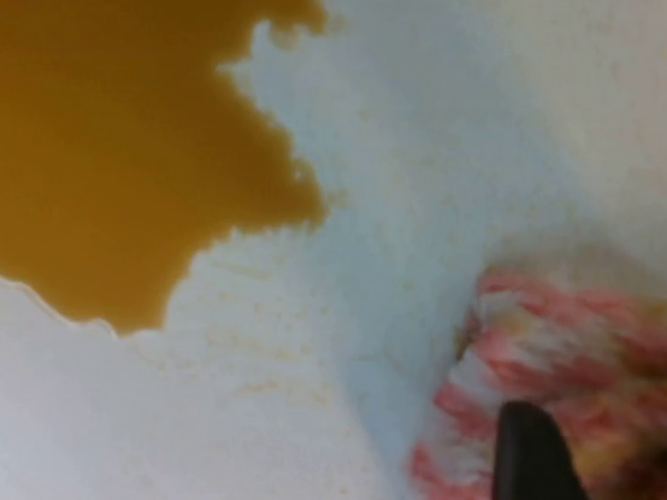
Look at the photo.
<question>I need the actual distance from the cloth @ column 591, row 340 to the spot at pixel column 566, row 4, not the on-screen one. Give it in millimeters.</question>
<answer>roughly 63 millimetres</answer>
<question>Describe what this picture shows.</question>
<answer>A brownish-orange patch that looks like spilled liquid lies on a pale surface, with a crumpled red and white cloth and a dark gripper tip at the lower right.</answer>
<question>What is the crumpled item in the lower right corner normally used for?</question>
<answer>Wiping up messes</answer>
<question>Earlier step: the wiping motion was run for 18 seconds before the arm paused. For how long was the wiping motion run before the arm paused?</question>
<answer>The wiping motion was run for 18 seconds.</answer>
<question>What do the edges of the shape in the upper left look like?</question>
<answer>They are jagged and irregular.</answer>
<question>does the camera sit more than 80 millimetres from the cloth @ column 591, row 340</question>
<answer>yes</answer>
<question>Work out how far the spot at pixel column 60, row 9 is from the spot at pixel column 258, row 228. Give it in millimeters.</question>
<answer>roughly 58 millimetres</answer>
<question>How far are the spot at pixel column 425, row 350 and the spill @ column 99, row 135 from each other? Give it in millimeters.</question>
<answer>roughly 80 millimetres</answer>
